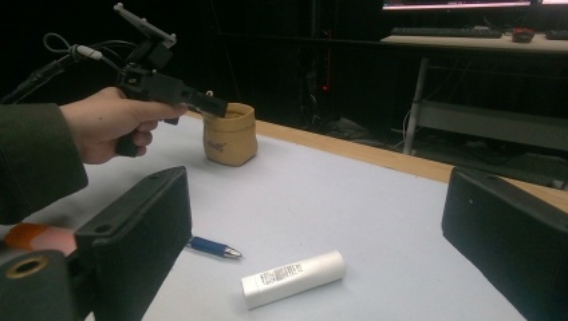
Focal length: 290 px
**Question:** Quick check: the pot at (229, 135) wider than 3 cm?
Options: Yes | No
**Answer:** Yes

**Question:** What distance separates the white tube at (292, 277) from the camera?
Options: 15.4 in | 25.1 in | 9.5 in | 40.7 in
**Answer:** 9.5 in

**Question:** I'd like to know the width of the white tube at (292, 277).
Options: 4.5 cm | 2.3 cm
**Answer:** 2.3 cm

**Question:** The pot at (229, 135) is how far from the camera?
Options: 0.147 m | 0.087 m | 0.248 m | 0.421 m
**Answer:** 0.421 m

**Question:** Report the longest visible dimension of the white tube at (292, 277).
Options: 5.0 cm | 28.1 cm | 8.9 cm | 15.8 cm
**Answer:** 8.9 cm

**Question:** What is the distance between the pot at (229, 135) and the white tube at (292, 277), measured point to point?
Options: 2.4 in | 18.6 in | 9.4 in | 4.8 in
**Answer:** 9.4 in

